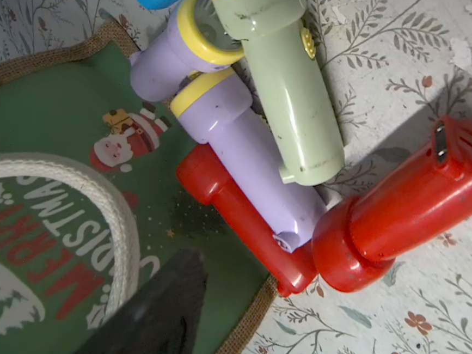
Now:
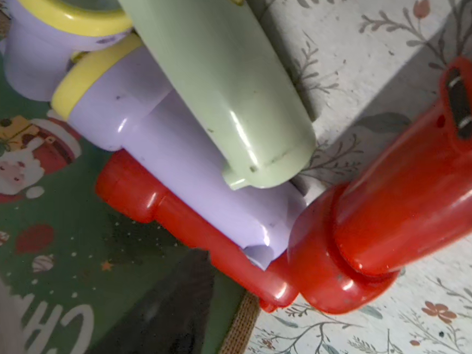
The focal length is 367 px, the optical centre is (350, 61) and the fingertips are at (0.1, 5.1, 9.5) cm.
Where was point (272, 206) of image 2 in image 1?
[304, 205]
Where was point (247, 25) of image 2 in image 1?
[315, 73]
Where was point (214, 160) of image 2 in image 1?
[270, 162]
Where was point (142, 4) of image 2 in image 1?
[258, 51]
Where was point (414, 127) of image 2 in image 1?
[412, 157]
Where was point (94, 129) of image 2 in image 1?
[194, 126]
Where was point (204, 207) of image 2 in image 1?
[255, 197]
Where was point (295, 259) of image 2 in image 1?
[317, 246]
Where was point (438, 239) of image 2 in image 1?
[422, 235]
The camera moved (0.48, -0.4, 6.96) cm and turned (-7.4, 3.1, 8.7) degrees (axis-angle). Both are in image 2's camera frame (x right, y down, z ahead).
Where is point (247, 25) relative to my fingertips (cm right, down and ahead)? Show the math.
Same point in image 1: (315, 73)
Lens distortion: small
With the camera's turn undone = (315, 73) rotated by (7.4, -3.1, -8.7) degrees = (293, 32)
Parallax in x = 293 - 247 = 46 px
Pixels from centre = 293 - 350 = -57 px
Depth = (focal length * move right - pixels from centre * move ahead) / parallax = (367 * 0.48 - (-57) * 6.96) / 46 = (176.16 - (-396.72)) / 46 = 572.88 / 46 = 12.5 cm
Right of the camera = (x - centre x) * depth / focal length = (247 - 350) * 12.5 / 367 = -3.5 cm
Down from the camera = (y - centre y) * depth / focal length = (25 - 61) * 12.5 / 367 = -1.2 cm
Offset = (right, down, depth) - fingertips = (-3.5, -1.2, 12.5) - (0.1, 5.1, 9.5) = (-3.6, -6.3, 3.0) cm
Between the fingers? no
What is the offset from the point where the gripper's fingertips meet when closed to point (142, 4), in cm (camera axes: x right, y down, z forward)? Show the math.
Same point in image 1: (258, 51)
Lens distortion: small
With the camera's turn undone = (258, 51) rotated by (7.4, -3.1, -8.7) degrees = (232, 19)
Parallax in x = 232 - 142 = 90 px
Pixels from centre = 232 - 350 = -118 px
Depth = (focal length * move right - pixels from centre * move ahead) / parallax = (367 * 0.48 - (-118) * 6.96) / 90 = (176.16 - (-821.28)) / 90 = 997.44 / 90 = 11.1 cm
Right of the camera = (x - centre x) * depth / focal length = (142 - 350) * 11.1 / 367 = -6.3 cm
Down from the camera = (y - centre y) * depth / focal length = (4 - 61) * 11.1 / 367 = -1.7 cm
Offset = (right, down, depth) - fingertips = (-6.3, -1.7, 11.1) - (0.1, 5.1, 9.5) = (-6.4, -6.8, 1.6) cm
Between the fingers? no
